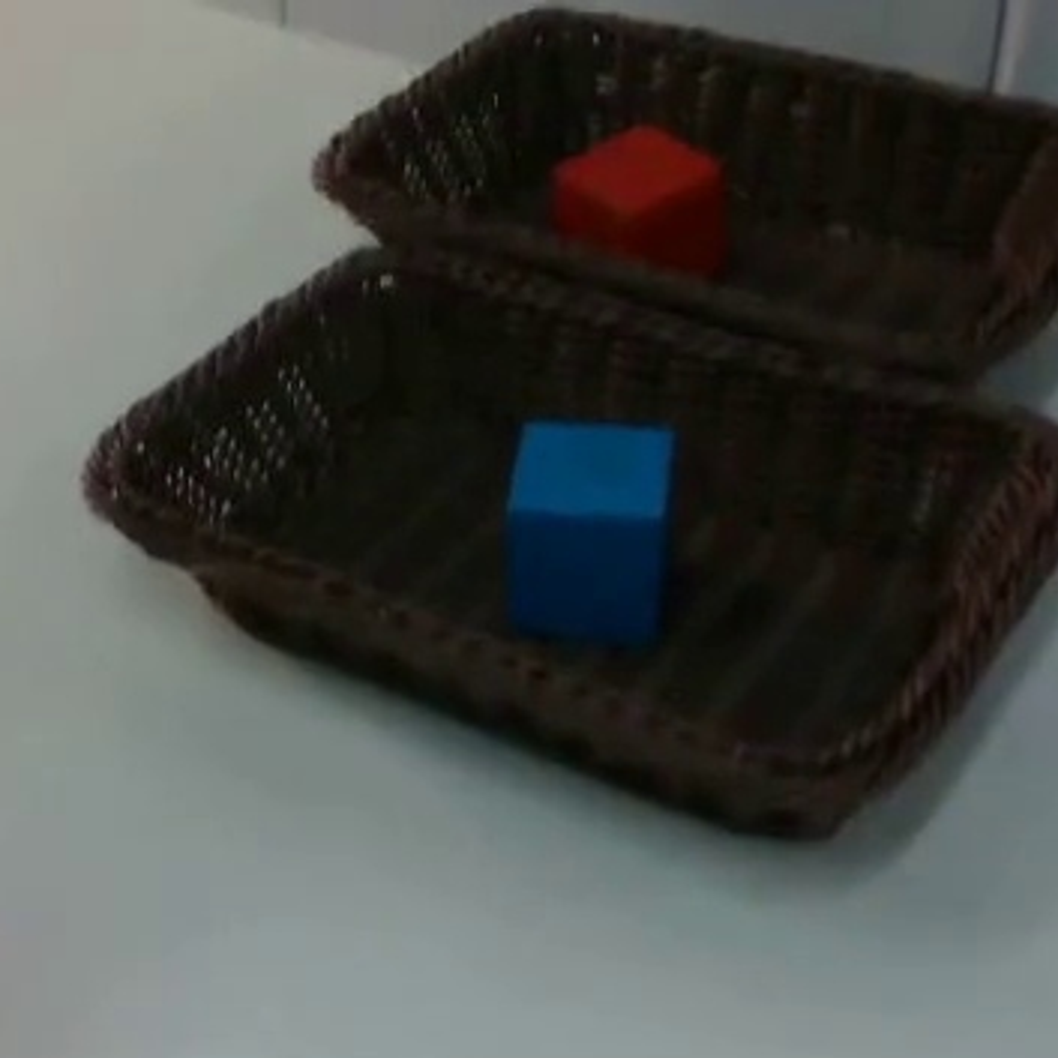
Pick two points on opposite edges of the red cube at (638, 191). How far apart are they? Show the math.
Physical span ≈ 6.8 cm
Opposite edges: (556, 171), (724, 213)
Apparent span = √((724 - 556)² + (213 - 171)²) = 173 px
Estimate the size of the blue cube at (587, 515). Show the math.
Physical span ≈ 6.9 cm
Opposite edges: (581, 639), (593, 426)
Apparent span = √((593 - 581)² + (639 - 426)²) = 213 px
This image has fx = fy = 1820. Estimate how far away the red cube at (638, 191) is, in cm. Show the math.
Depth = focal length · physical span / apparent span = 1820 · 6.8 / 173 = 71.5 cm
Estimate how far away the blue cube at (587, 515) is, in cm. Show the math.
Depth = focal length · physical span / apparent span = 1820 · 6.9 / 213 = 59.0 cm
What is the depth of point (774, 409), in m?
0.622
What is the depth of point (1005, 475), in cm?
57.9
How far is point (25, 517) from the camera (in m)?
0.689
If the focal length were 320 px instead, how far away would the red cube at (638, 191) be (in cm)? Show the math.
Depth = focal length · physical span / apparent span = 320 · 6.8 / 173 = 12.6 cm
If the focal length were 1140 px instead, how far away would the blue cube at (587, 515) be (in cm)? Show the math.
Depth = focal length · physical span / apparent span = 1140 · 6.9 / 213 = 36.9 cm
